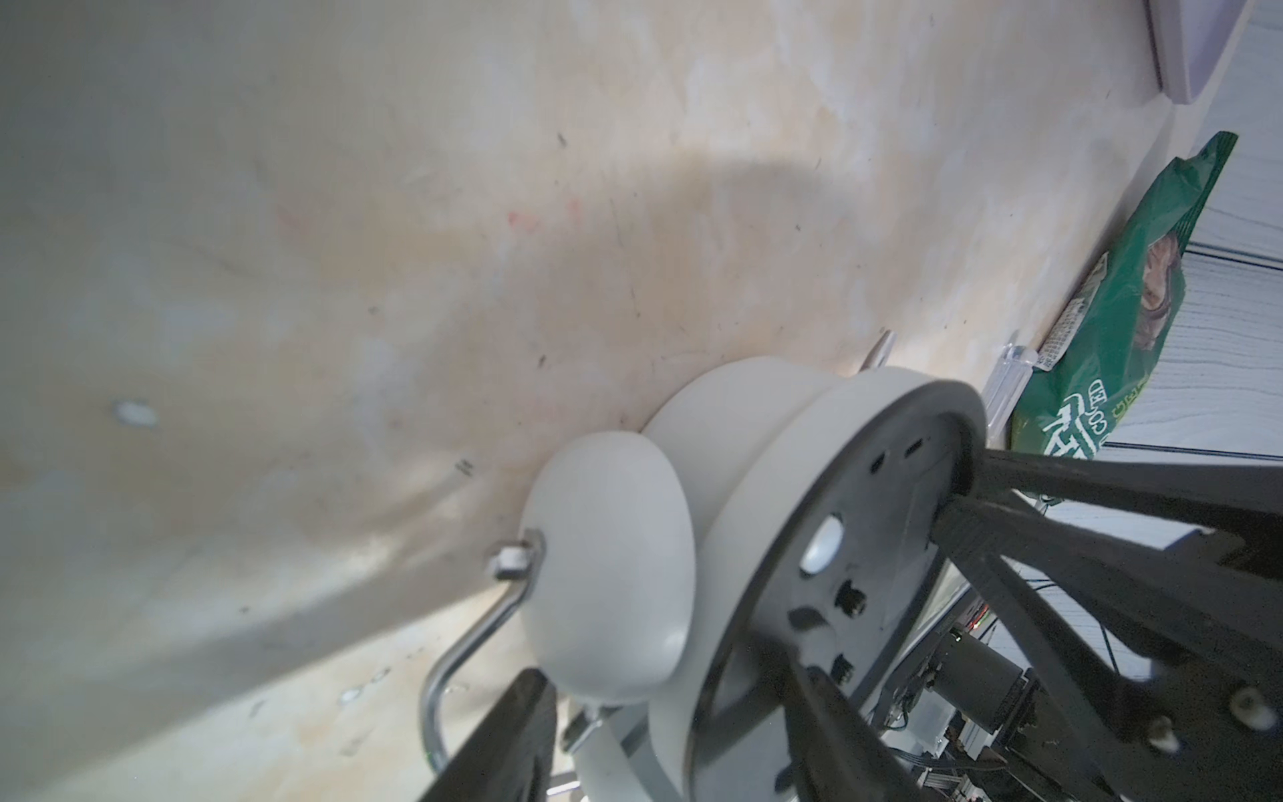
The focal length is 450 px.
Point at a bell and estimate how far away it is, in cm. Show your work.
Position in the image: (608, 563)
Edge pixels: (531, 563), (695, 572)
Size in pixels = √((695 - 531)² + (572 - 563)²) = 164 px
Physical size ≈ 3.0 cm
Distance from the camera = focal length × physical size / size in pixels = 450 × 3.0 / 164 = 8.2 cm
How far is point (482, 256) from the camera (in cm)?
7.8
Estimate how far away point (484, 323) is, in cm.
8.3
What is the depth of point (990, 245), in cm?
20.5
